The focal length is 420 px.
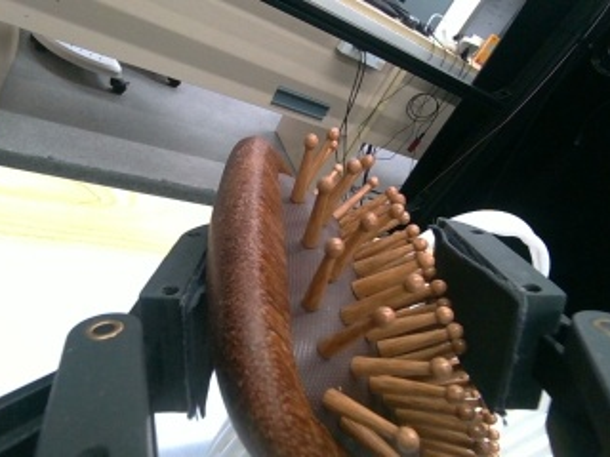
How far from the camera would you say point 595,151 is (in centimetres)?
123.9

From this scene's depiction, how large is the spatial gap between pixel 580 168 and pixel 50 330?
145.3cm

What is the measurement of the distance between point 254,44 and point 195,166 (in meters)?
0.498

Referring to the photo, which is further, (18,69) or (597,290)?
(18,69)

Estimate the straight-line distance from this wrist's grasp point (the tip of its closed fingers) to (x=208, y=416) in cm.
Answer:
14.0

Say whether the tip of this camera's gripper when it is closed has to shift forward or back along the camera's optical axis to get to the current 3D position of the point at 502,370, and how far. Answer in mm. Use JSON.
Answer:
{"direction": "back", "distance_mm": 33}

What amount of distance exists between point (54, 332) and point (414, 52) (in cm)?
142.4

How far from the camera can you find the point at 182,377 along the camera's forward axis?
7.7 centimetres

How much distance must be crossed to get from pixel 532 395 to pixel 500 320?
0.62 inches

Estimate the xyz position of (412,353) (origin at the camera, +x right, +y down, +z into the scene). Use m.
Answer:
(0.023, 0.027, 0.090)

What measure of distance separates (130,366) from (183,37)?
127.1 cm

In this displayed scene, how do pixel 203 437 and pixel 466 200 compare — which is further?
pixel 466 200

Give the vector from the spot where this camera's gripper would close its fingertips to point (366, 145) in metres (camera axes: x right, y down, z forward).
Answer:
(0.241, -0.340, 1.557)

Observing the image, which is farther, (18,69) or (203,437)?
(18,69)

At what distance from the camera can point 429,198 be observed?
4.684ft

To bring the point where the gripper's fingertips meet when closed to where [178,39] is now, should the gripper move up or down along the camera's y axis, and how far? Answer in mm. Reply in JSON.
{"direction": "up", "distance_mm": 545}

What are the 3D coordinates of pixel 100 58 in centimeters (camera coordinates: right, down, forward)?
(-78.1, -64.9, 153.3)

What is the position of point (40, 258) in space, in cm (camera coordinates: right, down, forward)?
(-15.2, 1.7, 23.1)

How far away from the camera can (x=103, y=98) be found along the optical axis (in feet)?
5.085

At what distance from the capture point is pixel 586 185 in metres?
1.251

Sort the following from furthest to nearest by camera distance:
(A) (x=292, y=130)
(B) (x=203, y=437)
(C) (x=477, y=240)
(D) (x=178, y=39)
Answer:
(A) (x=292, y=130) → (D) (x=178, y=39) → (B) (x=203, y=437) → (C) (x=477, y=240)

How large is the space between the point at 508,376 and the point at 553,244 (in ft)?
4.683

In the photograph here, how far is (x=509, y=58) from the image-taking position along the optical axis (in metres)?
1.195

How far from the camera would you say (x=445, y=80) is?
44.50 inches

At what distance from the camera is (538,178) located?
1.367m

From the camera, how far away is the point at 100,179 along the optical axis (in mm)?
1215

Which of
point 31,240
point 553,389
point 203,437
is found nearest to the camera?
point 553,389
